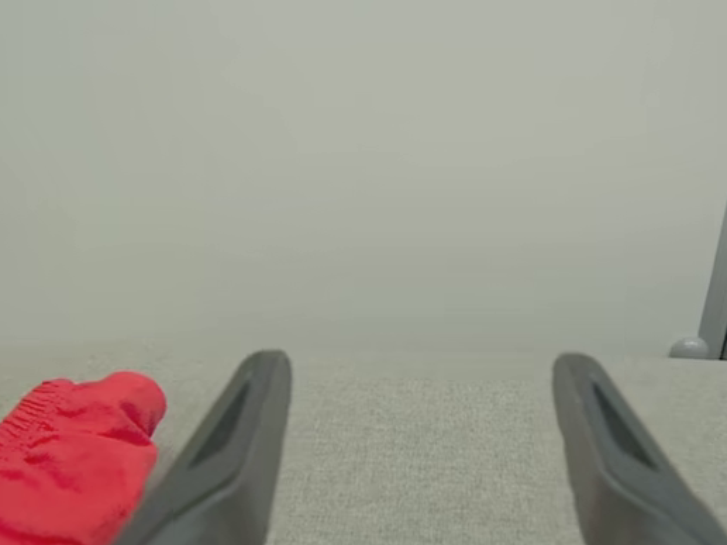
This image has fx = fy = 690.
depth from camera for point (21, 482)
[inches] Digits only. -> 10.5
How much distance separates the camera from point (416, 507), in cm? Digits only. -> 28.6
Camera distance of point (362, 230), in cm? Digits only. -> 70.8
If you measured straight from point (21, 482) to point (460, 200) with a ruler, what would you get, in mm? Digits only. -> 493
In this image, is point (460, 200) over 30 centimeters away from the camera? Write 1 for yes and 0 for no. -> 1
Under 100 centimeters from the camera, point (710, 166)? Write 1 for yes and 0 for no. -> 1
